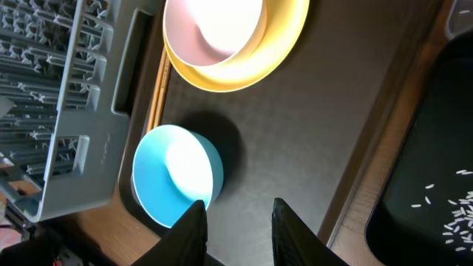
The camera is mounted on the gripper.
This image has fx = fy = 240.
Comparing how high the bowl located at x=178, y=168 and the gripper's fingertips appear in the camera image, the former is higher.
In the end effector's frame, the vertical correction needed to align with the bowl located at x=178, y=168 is 4.4 inches down.
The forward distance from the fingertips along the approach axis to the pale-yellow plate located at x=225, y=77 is 8.5 inches.
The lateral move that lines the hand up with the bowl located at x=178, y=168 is 3.1 inches to the left.
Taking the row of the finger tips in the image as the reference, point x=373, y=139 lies above it.
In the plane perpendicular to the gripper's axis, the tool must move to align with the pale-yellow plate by 0.5 inches to the left and 0.4 inches up.
